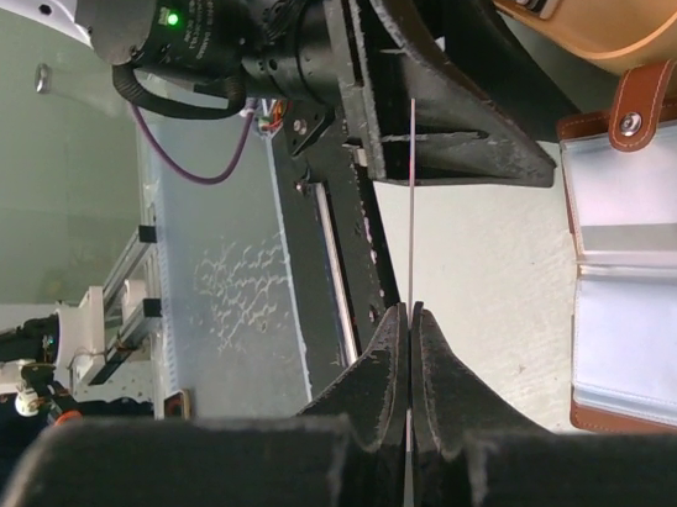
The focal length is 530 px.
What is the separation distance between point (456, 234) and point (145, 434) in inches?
12.52

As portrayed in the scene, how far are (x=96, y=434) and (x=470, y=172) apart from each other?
22.7 centimetres

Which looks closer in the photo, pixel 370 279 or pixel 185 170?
pixel 370 279

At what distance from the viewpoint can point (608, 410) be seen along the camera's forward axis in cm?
23.9

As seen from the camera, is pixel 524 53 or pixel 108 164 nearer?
pixel 524 53

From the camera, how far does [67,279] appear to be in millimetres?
1881

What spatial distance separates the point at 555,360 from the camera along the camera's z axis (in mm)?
272

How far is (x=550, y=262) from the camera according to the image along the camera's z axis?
0.28m

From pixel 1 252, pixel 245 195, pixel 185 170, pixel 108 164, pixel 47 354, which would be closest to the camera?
pixel 245 195

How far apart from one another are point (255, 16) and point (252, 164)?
1.062 ft

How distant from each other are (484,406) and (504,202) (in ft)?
0.81

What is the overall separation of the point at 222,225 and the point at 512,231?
430 millimetres

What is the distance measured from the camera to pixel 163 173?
0.88 m

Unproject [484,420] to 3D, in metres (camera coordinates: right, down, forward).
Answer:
(0.021, 0.024, 0.073)

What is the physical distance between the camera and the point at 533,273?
0.29 meters

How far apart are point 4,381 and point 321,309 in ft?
3.01

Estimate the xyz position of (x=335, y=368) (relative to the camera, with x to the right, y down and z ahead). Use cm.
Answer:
(-0.1, 9.4, 43.8)

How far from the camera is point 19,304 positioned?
192.6cm

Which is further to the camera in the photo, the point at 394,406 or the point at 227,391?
the point at 227,391

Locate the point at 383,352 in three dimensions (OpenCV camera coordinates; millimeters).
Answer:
(9, 20, 107)

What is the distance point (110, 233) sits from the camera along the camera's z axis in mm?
1778

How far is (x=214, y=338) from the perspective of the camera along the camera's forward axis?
2.175 feet

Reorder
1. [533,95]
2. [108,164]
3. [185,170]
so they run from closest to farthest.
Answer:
[533,95] → [185,170] → [108,164]
